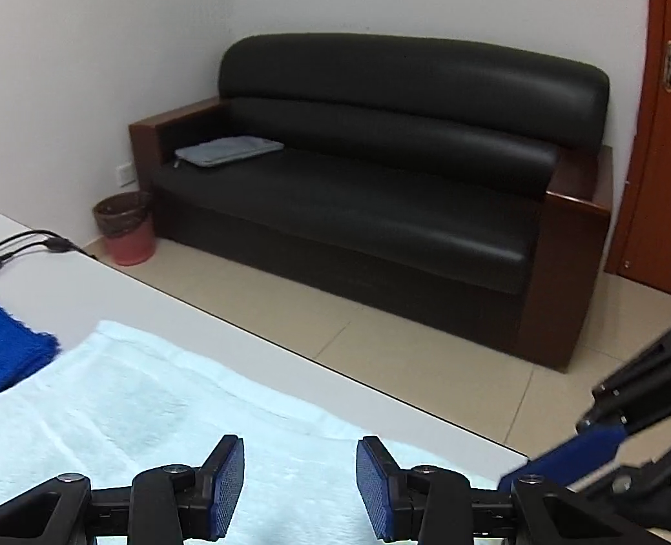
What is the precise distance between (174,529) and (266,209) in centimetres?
158.7

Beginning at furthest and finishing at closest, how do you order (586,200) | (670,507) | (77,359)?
(586,200)
(77,359)
(670,507)

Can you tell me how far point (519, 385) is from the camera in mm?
1321

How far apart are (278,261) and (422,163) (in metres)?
0.631

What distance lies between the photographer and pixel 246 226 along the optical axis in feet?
5.765

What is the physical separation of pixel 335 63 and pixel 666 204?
142.8 centimetres

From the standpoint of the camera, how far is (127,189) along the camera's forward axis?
2035 millimetres

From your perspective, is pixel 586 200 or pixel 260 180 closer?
pixel 586 200

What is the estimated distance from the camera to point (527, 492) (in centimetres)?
9.0

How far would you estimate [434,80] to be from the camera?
1642mm

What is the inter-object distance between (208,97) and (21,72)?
39.46 inches

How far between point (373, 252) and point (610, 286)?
1.067 metres

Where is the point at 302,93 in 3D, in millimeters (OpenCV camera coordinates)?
(-129, -763, 1960)

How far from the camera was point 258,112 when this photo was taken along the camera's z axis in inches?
80.59

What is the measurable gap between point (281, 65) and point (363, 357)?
1.331 m

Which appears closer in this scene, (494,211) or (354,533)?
(354,533)

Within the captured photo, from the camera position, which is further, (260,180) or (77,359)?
(260,180)

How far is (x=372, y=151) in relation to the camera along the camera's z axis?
5.792 ft

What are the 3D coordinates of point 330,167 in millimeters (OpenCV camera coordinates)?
(-14, -384, 1749)

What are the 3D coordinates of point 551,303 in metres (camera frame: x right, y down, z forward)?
(0.598, 0.074, 1.249)

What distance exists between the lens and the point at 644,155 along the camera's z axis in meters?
1.546

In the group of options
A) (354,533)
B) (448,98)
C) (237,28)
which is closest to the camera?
(354,533)

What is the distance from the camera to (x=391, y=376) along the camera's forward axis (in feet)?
4.454
